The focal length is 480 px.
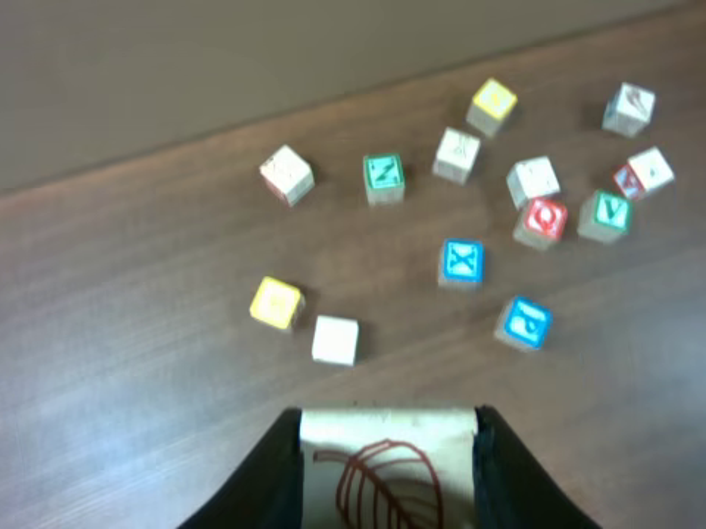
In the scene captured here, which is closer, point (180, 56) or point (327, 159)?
point (180, 56)

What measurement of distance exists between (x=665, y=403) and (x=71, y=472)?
45.7cm

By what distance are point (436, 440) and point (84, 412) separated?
380 millimetres

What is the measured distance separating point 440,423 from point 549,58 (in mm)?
466

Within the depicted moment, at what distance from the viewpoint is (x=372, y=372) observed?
37.5 centimetres

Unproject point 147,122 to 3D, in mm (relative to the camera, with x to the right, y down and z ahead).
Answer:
(-164, -114, 397)

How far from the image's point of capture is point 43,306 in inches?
15.77

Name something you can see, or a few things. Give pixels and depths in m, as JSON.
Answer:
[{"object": "yellow cube", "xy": [277, 300], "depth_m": 0.362}, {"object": "white cube", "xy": [336, 341], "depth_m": 0.353}, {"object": "red leaf drawing", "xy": [391, 463], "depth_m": 0.077}]

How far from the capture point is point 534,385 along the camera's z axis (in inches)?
14.40

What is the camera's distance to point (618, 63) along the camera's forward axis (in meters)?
0.441

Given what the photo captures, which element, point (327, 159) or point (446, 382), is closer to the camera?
point (446, 382)

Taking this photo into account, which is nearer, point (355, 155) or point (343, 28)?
point (343, 28)

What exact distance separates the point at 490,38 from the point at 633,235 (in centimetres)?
21.9

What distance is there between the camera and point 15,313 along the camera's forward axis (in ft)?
1.312

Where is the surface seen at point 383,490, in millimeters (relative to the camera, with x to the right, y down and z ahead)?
(5, 37, 77)

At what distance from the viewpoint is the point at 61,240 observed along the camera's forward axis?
0.415m

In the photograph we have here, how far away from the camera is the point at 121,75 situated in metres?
0.342

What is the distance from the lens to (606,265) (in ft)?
1.276
